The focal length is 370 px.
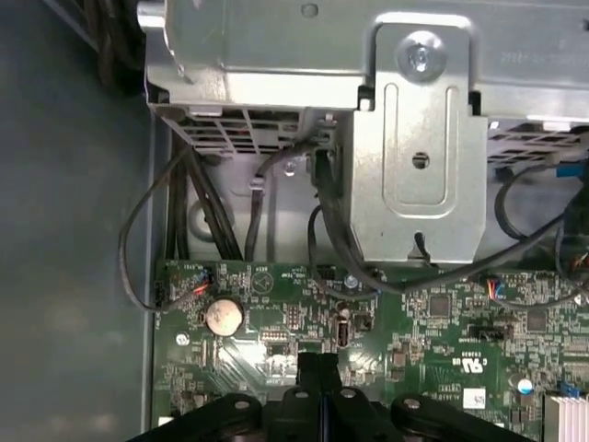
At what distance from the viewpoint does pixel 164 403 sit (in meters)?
0.204

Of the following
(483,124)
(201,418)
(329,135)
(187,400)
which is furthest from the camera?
(187,400)

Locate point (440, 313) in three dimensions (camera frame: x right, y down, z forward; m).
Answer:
(0.085, 0.051, 0.209)

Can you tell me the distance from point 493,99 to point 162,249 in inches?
7.10

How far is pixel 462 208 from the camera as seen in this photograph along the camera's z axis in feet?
0.419

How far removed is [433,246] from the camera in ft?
0.418

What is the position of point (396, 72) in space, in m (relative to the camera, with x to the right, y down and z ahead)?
(0.036, -0.054, 0.127)

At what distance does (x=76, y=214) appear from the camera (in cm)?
12.9

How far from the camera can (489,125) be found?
138 millimetres

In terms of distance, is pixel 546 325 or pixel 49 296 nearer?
pixel 49 296

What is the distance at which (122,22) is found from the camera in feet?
0.385

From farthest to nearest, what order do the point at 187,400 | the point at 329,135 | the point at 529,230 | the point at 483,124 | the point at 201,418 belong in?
1. the point at 529,230
2. the point at 187,400
3. the point at 329,135
4. the point at 483,124
5. the point at 201,418

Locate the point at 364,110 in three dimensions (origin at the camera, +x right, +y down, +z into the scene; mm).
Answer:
(26, -41, 130)

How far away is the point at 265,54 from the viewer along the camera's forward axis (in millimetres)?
127

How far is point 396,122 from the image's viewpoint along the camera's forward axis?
0.127 metres

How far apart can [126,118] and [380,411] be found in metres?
0.159

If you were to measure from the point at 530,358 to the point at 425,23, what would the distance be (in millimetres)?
193

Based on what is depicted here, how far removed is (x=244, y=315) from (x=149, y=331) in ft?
0.174

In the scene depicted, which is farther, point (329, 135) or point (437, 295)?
point (437, 295)

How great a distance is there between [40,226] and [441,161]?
131mm

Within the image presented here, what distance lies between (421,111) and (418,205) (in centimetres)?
3.3

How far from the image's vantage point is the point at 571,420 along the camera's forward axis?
0.201 m

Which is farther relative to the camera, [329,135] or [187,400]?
[187,400]
